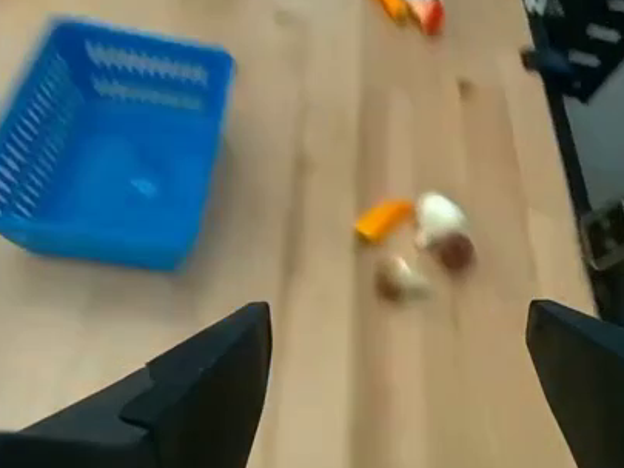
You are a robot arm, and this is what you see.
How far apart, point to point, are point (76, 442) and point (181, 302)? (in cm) Approximately 26.1 cm.
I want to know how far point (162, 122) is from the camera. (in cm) Approximately 36.4 cm.
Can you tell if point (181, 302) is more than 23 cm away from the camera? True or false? True.
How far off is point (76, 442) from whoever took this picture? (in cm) Approximately 4.7 cm.
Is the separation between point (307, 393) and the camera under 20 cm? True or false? False.
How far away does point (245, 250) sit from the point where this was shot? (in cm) Approximately 32.6 cm.
